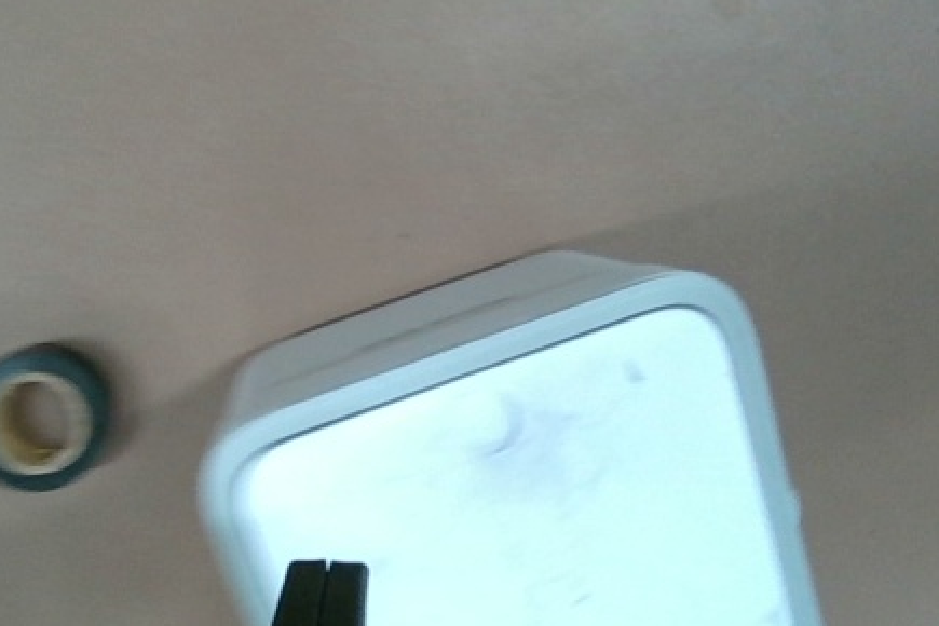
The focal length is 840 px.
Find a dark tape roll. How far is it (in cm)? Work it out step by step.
Position in the image: (14, 454)
Opposite edges: (36, 346), (36, 491)
Apparent span = 491 - 346 = 145 px
True span ≈ 5.4 cm
Distance from the camera = focal length × true span / apparent span = 840 × 5.4 / 145 = 31.3 cm
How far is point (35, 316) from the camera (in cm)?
31.0
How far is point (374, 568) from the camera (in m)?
0.213
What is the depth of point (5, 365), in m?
0.302
